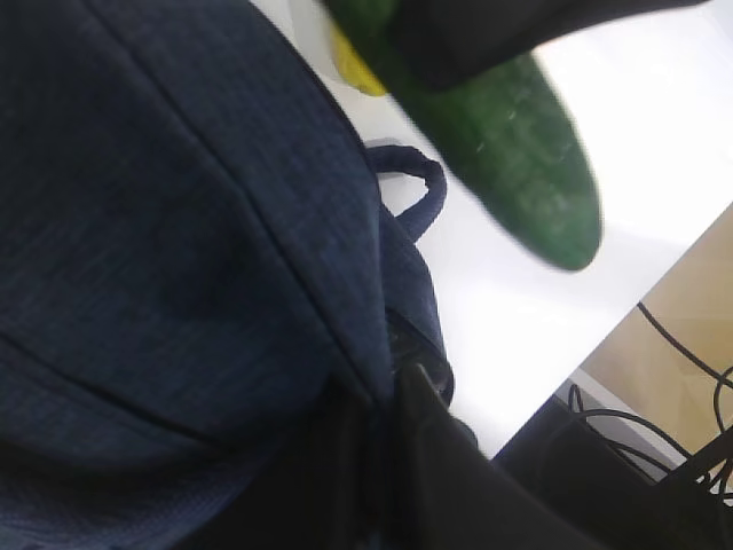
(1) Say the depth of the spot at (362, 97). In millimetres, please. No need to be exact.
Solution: 305 mm
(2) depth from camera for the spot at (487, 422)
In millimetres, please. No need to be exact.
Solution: 363 mm
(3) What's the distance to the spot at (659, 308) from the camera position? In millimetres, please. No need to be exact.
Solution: 1444 mm
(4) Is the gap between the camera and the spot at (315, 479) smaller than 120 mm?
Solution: Yep
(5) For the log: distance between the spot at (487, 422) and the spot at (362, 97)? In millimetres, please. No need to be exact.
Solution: 216 mm
